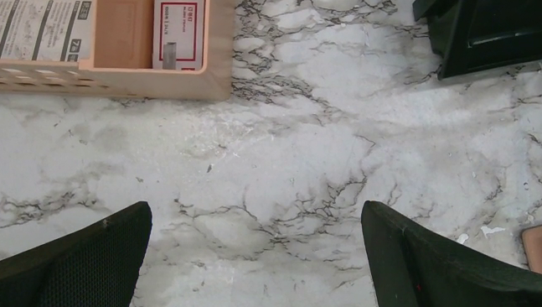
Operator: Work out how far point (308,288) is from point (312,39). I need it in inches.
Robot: 7.5
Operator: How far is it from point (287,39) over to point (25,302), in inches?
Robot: 9.8
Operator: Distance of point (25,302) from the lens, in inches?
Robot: 2.8
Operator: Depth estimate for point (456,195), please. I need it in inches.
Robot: 10.8
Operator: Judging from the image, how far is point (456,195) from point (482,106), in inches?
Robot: 2.8
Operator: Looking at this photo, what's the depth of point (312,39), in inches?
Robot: 11.0
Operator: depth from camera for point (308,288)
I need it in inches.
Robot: 10.9
